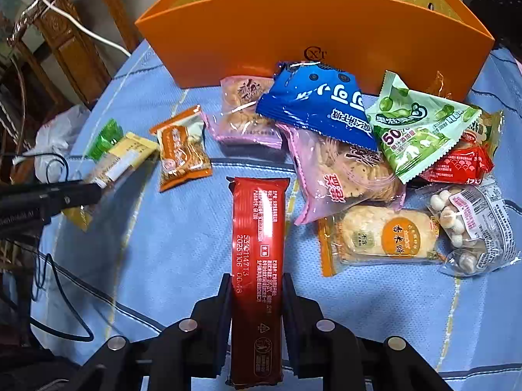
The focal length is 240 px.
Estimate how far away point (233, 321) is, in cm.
11.0
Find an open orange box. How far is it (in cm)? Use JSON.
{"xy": [295, 34], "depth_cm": 15.7}
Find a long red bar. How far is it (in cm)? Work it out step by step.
Position in the image: (258, 250)
Edges: (231, 283), (282, 283)
Size in the image = 282 - 231 = 51 px
True size: about 2.5 cm
Distance from the camera = focal length * true size / size in the image = 240 * 2.5 / 51 = 11.8 cm
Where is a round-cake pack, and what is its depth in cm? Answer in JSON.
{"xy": [380, 237], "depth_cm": 15.5}
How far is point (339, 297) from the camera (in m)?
0.170
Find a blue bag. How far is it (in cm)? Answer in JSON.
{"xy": [318, 105], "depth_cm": 15.5}
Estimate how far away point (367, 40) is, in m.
0.141
